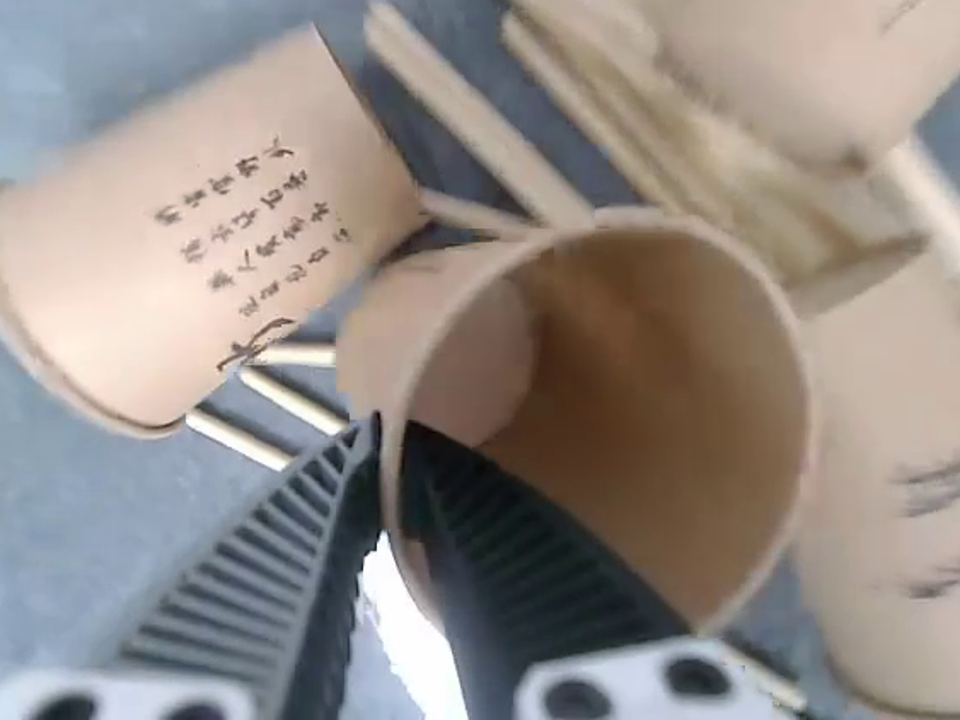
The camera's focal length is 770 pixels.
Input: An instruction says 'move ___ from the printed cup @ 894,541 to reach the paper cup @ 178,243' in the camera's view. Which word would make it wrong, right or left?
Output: right
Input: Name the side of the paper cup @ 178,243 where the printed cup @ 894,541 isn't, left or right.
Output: left
